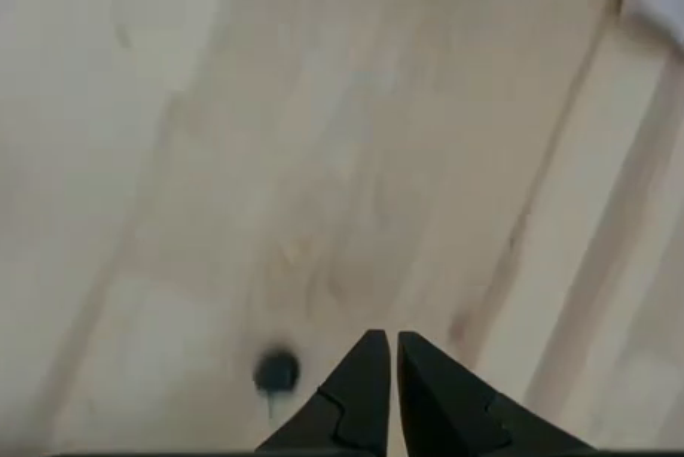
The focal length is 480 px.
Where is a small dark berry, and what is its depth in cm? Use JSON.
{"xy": [275, 369], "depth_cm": 25.4}
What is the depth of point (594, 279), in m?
0.275
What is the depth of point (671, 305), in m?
0.283
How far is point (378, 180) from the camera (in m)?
0.255
